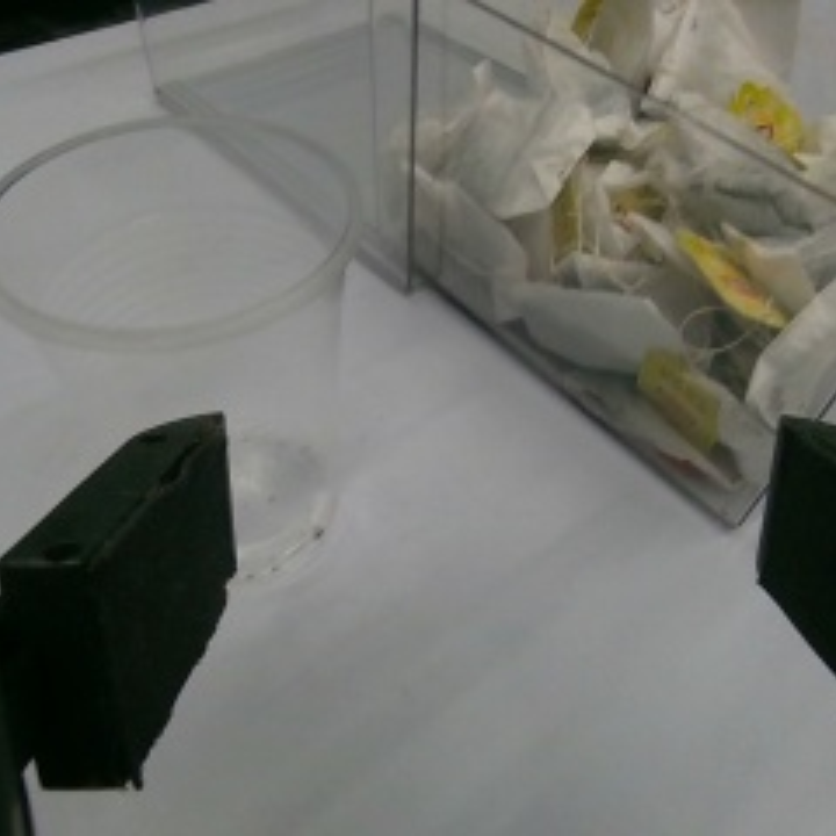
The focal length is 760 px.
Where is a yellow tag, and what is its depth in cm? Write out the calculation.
Pixel: (667, 381)
Opposite edges: (644, 358), (715, 430)
Apparent span = √((715 - 644)² + (430 - 358)²) = 101 px
Physical span ≈ 2.6 cm
Depth = focal length × physical span / apparent span = 760 × 2.6 / 101 = 19.6 cm
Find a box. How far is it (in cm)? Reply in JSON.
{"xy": [708, 189], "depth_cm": 20.1}
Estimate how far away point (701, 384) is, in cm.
19.2
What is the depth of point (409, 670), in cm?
18.1
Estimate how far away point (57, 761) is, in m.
0.070
